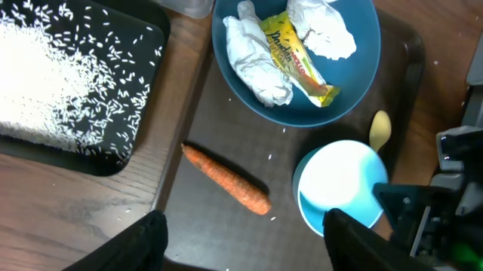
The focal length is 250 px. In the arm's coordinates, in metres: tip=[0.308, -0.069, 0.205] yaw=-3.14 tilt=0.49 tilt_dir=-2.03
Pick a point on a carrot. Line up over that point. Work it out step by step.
Carrot: pixel (247, 194)
Spot straight below the gripper: (203, 161)
Offset right in the picture ≈ 0.051 m
Offset up in the picture ≈ -0.039 m
Picture right, in the arm's axes = (cos(yaw), sin(yaw)) = (cos(-3.14), sin(-3.14)) = (-1.000, -0.002)
Picture up, in the arm's axes = (-sin(yaw), cos(yaw)) = (0.002, -1.000)
Move = offset right * picture right + offset up * picture up = 0.051 * (-1.000, -0.002) + (-0.039) * (0.002, -1.000) = (-0.051, 0.039) m
New position = tip + move = (0.308, -0.069) + (-0.051, 0.039) = (0.257, -0.030) m
Length of the move = sqrt((-0.051)^2 + 0.039^2) = 0.064 m
Lined up before the move (within 0.02 m)? 0.064 >= 0.02, so no
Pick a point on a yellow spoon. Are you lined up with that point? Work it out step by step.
Yellow spoon: pixel (379, 132)
Spot straight below the gripper: (203, 161)
Offset right in the picture ≈ 0.246 m
Offset up in the picture ≈ 0.036 m
Picture right, in the arm's axes = (cos(yaw), sin(yaw)) = (cos(-3.14), sin(-3.14)) = (-1.000, -0.002)
Picture up, in the arm's axes = (-sin(yaw), cos(yaw)) = (0.002, -1.000)
Move = offset right * picture right + offset up * picture up = 0.246 * (-1.000, -0.002) + 0.036 * (0.002, -1.000) = (-0.246, -0.036) m
New position = tip + move = (0.308, -0.069) + (-0.246, -0.036) = (0.062, -0.105) m
Length of the move = sqrt((-0.246)^2 + (-0.036)^2) = 0.249 m
Lined up (within 0.02 m)? 0.249 >= 0.02, so no
